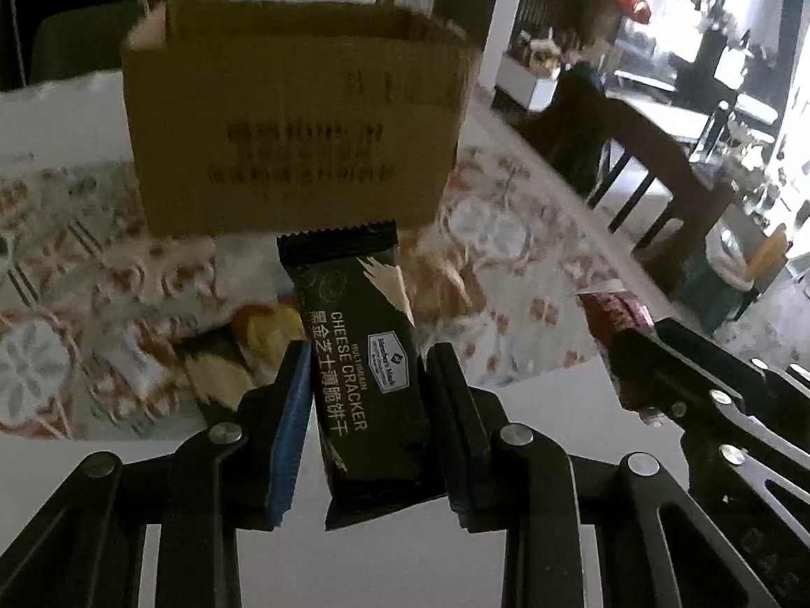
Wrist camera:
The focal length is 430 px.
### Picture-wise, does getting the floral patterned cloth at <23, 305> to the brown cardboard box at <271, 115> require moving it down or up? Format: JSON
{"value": "up"}

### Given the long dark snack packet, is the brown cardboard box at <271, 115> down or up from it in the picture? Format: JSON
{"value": "up"}

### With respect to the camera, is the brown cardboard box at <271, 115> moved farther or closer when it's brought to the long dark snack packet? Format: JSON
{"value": "closer"}

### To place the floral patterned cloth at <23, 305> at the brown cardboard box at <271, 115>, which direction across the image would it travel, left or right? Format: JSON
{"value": "right"}

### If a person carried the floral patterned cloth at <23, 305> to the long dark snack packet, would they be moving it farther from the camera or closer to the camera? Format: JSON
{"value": "closer"}

